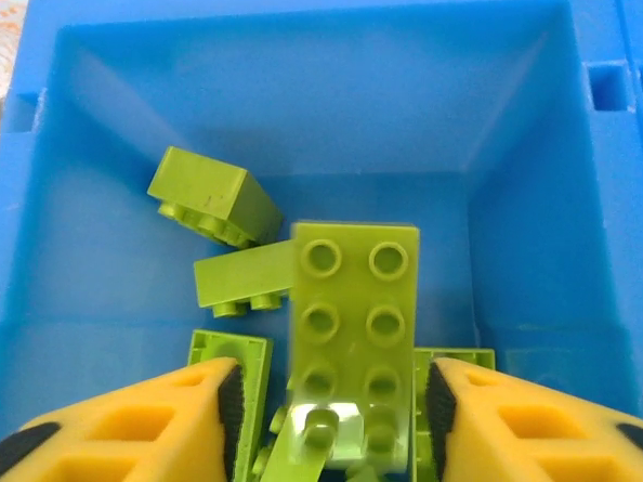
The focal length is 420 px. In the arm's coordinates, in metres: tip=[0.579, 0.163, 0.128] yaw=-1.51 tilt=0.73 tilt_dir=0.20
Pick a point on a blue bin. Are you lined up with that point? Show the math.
Blue bin: at (309, 70)
Where the gripper would land if lowered straight down: (336, 377)
Offset right in the picture ≈ -0.010 m
Offset up in the picture ≈ 0.087 m
Picture right, in the arm's axes = (cos(yaw), sin(yaw)) = (cos(-1.51), sin(-1.51)) = (0.061, -0.998)
Picture up, in the arm's axes = (-sin(yaw), cos(yaw)) = (0.998, 0.061)
Move = offset right · picture right + offset up · picture up = -0.010 · (0.061, -0.998) + 0.087 · (0.998, 0.061) = (0.086, 0.015) m
New position = tip + move = (0.579, 0.163) + (0.086, 0.015) = (0.665, 0.178) m
Length of the move = √(0.086² + 0.015²) = 0.087 m
Lined up (within 0.02 m)? 0.087 ≥ 0.02, so no
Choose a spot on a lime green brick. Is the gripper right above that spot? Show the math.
Lime green brick: at (352, 309)
Where the gripper would land if lowered straight down: (336, 377)
Offset right in the picture ≈ 0.004 m
Offset up in the picture ≈ 0.015 m
Picture right, in the arm's axes = (cos(yaw), sin(yaw)) = (cos(-1.51), sin(-1.51)) = (0.061, -0.998)
Picture up, in the arm's axes = (-sin(yaw), cos(yaw)) = (0.998, 0.061)
Move = offset right · picture right + offset up · picture up = 0.004 · (0.061, -0.998) + 0.015 · (0.998, 0.061) = (0.015, -0.003) m
New position = tip + move = (0.579, 0.163) + (0.015, -0.003) = (0.594, 0.160) m
Length of the move = √(0.015² + (-0.003)²) = 0.015 m
Lined up (within 0.02 m)? 0.015 < 0.02, so yes
